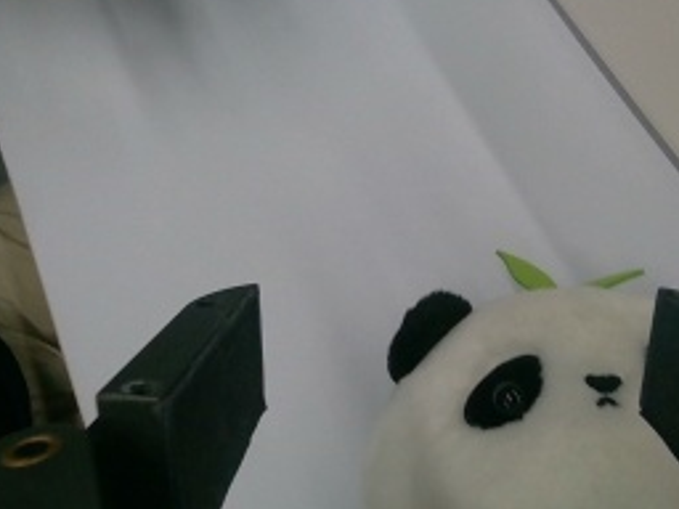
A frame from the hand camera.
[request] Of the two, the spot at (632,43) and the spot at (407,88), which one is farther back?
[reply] the spot at (407,88)
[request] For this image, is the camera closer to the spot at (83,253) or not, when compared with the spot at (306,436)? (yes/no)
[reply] no
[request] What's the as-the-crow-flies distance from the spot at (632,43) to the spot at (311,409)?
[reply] 24.1 centimetres
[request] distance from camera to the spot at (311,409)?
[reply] 25.8 centimetres
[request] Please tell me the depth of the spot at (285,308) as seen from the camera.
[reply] 28.0 centimetres
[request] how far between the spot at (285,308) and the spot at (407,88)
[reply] 14.4 centimetres
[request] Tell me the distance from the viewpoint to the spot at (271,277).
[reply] 28.8 centimetres
